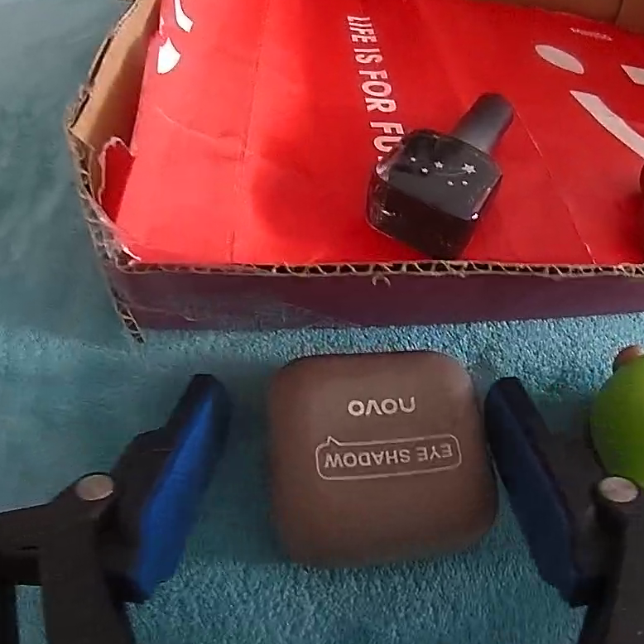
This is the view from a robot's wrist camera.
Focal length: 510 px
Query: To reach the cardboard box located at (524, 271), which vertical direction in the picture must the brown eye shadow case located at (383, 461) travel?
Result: up
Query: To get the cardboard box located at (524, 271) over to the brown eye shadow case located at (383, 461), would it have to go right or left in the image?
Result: left
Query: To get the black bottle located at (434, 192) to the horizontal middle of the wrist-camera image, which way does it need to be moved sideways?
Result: left
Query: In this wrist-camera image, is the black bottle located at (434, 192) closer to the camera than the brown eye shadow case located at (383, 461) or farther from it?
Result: farther
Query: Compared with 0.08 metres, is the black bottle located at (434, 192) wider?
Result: no
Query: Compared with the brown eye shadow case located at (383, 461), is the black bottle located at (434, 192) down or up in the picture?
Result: up
